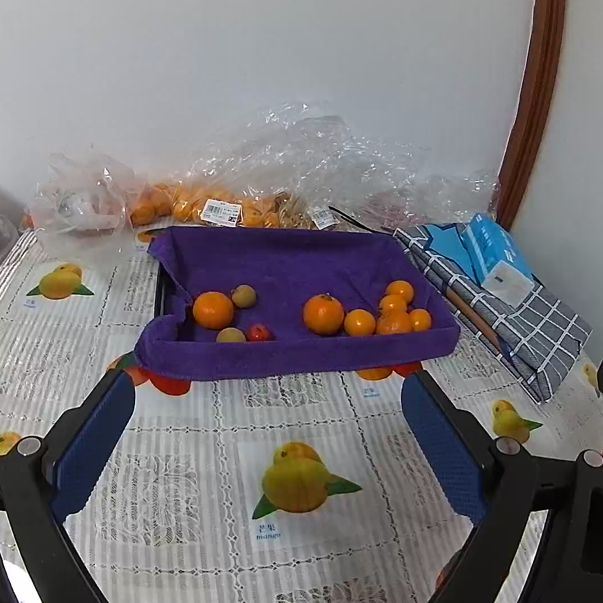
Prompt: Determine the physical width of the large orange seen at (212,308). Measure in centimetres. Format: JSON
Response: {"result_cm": 4.2}

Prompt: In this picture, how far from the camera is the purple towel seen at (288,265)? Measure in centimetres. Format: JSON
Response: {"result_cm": 47.0}

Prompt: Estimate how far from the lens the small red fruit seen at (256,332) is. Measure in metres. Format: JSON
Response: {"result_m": 0.336}

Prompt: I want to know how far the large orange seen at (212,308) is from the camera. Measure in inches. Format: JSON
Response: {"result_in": 13.5}

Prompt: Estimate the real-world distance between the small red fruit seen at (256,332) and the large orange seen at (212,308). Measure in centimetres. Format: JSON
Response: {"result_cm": 4.9}

